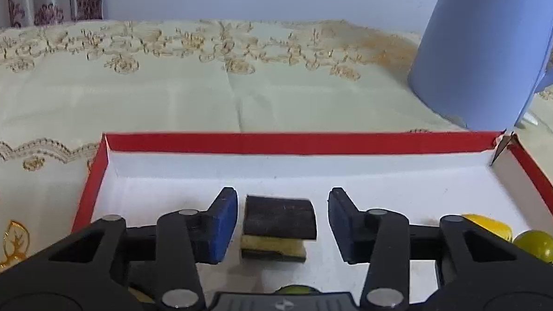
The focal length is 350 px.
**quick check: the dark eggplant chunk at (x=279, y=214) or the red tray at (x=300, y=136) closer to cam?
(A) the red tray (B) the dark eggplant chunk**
(B)

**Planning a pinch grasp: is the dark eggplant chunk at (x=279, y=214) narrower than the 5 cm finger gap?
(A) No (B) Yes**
(B)

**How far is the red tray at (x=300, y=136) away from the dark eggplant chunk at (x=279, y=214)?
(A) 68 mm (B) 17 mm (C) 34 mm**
(A)

